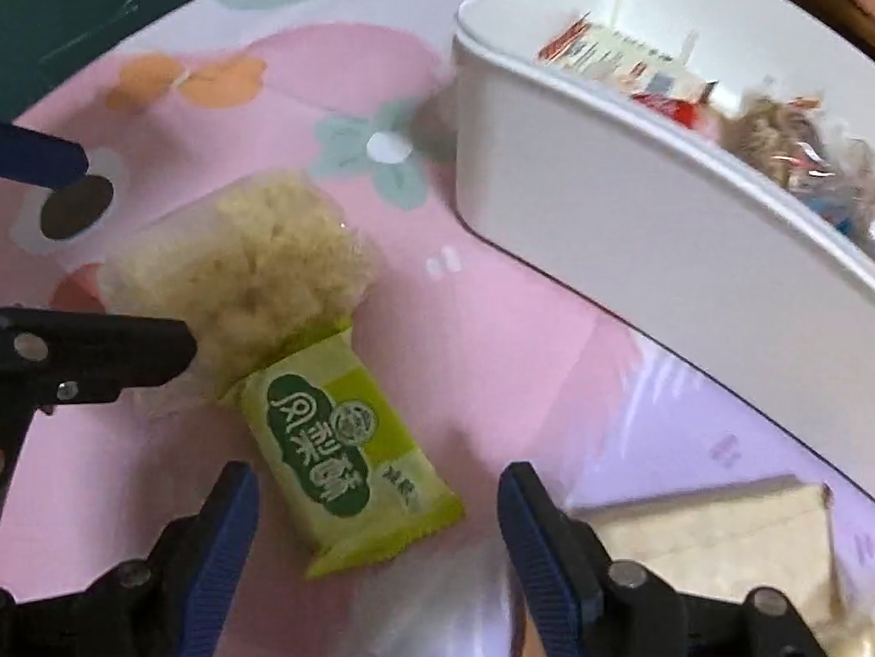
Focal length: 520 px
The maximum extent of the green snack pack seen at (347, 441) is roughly 6.7 cm.
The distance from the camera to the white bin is 13.6 cm.
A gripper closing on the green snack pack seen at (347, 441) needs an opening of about 4.0 cm.
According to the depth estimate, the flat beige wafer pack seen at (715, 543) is 12.7 cm from the camera.
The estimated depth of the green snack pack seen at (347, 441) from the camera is 14.3 cm.
